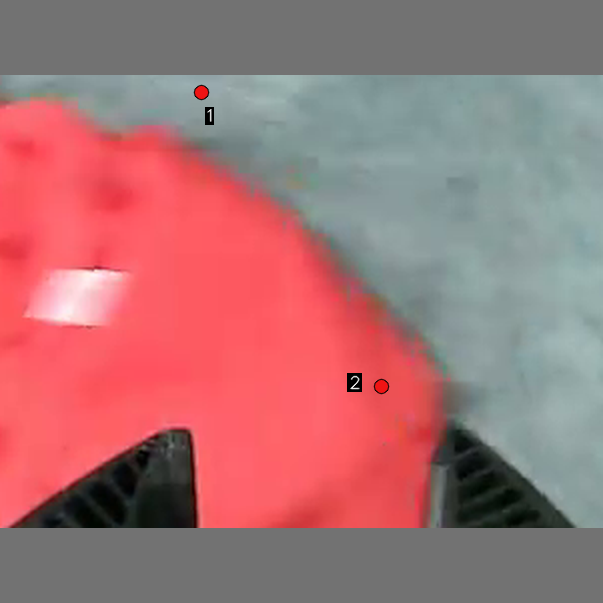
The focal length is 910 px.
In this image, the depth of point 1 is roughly 26.3 centimetres.
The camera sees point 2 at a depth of 27.6 centimetres.
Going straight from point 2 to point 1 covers 10.2 centimetres.
